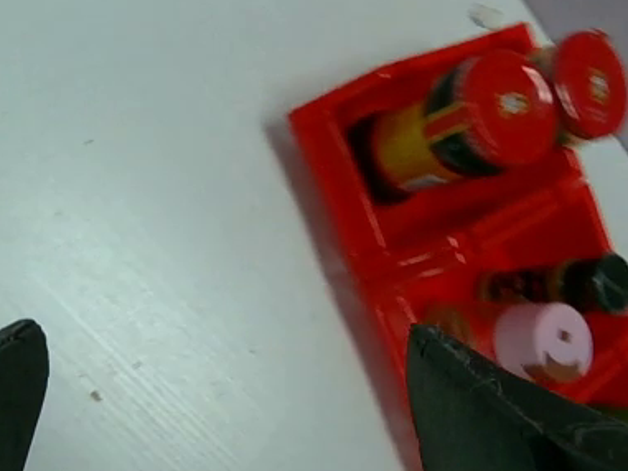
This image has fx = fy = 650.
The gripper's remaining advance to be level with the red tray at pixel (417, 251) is 179 mm.
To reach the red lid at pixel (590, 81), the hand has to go right.
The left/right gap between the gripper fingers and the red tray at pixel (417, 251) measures 110 mm to the right.
